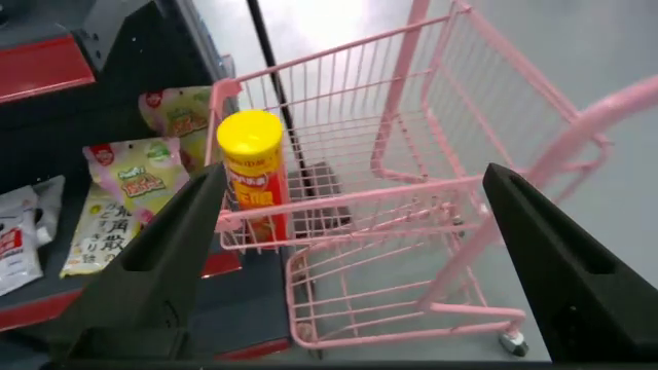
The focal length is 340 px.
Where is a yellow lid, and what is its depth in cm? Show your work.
Pixel: (250, 132)
Endpoints: (217, 133), (282, 133)
Size in the image = 282 - 217 = 65 px
True size ≈ 7.0 cm
Depth = focal length × true size / size in the image = 340 × 7.0 / 65 = 36.6 cm
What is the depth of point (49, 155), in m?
0.753
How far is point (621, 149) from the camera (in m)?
1.275
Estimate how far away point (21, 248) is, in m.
0.668
